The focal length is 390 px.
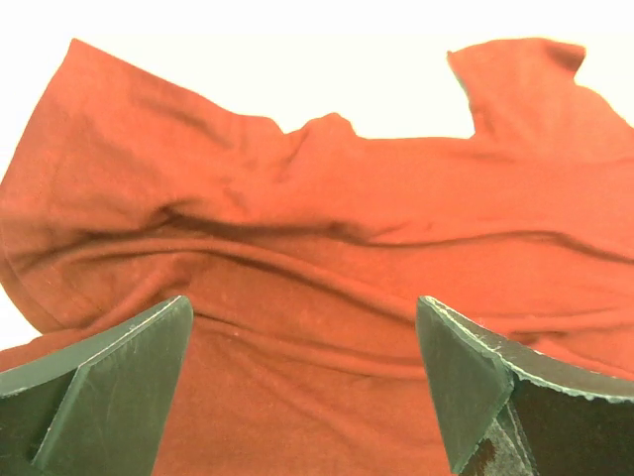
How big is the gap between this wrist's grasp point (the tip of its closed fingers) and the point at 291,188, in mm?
112

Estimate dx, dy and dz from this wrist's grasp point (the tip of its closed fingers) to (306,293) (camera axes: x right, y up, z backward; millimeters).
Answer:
(-3, -11, -120)

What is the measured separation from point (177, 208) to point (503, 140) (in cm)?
29.6

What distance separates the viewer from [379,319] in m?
0.28

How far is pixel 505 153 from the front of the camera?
356mm

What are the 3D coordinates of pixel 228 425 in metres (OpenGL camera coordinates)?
(-0.058, -0.112, -0.233)

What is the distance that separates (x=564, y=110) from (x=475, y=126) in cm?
12.1

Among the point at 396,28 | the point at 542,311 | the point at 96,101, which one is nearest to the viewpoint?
the point at 96,101

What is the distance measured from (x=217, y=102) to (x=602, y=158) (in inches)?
15.11

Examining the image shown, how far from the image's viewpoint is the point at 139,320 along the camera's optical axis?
0.368 ft

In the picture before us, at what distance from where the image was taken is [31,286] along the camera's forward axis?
0.714 feet

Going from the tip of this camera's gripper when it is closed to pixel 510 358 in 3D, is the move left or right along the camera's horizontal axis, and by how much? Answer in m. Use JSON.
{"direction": "right", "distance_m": 0.050}

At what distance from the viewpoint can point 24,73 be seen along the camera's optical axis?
9.17 inches

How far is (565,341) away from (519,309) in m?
0.05

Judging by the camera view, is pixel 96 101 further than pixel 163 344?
Yes

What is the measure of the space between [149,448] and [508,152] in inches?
14.25

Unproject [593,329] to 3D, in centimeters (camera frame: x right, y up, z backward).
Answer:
(23.6, -7.7, -33.4)

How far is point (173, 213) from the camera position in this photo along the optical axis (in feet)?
0.77

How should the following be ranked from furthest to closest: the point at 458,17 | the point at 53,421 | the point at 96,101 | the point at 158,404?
1. the point at 458,17
2. the point at 96,101
3. the point at 158,404
4. the point at 53,421

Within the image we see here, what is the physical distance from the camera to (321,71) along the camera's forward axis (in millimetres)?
323

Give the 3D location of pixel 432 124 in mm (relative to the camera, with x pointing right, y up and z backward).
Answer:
(97, 104, -342)

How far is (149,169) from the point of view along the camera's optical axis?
0.23 meters

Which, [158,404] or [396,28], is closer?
[158,404]

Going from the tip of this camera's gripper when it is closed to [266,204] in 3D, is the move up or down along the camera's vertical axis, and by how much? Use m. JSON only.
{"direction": "up", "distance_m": 0.047}

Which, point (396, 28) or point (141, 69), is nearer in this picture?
point (141, 69)

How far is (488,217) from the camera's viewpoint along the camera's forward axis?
33.2 cm

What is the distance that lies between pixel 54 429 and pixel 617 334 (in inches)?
16.30
